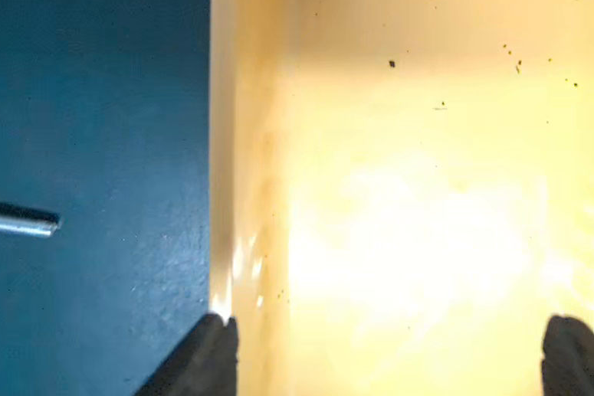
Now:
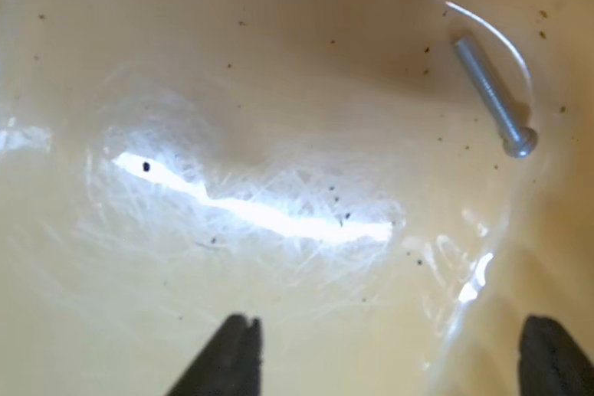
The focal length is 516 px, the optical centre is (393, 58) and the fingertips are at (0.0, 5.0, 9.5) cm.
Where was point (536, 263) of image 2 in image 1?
out of view
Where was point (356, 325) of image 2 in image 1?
[547, 136]
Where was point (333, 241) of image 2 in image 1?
[516, 84]
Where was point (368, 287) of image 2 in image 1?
[547, 111]
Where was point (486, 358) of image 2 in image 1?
out of view
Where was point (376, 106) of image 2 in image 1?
out of view
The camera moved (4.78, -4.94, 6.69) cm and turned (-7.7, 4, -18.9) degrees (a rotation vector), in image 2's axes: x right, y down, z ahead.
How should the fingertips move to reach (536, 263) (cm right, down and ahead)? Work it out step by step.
Same point in image 1: out of view, so can't triangulate
Depth by eye ≈ 13.4 cm
Right of the camera ≈ 3.7 cm
Down from the camera ≈ 5.0 cm
From the fingertips = (right, down, depth) - fingertips = (3.7, 5.0, 13.4) - (0.0, 5.0, 9.5) = (3.7, 0.0, 3.9) cm
Between the fingers? no
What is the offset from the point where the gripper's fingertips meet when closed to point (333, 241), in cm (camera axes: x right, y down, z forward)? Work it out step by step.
Same point in image 1: (516, 84)
Lens distortion: small
Without the rotation = (516, 84) rotated by (7.7, -4, 18.9) degrees = (475, 48)
Disparity in y = 48 - 241 = -193 px
Pixels from centre = 48 - 58 = -10 px
Depth = (focal length · move down - pixels from centre · move ahead) / disparity = (516 · (-4.94) - (-10) · 6.69) / (-193) = (-2549.04 - (-66.9)) / (-193) = -2482.14 / (-193) = 12.9 cm
Right of the camera ≈ -1.5 cm
Down from the camera ≈ 4.3 cm
From the fingertips = (right, down, depth) - fingertips = (-1.5, 4.3, 12.9) - (0.0, 5.0, 9.5) = (-1.5, -0.7, 3.4) cm
Between the fingers? no
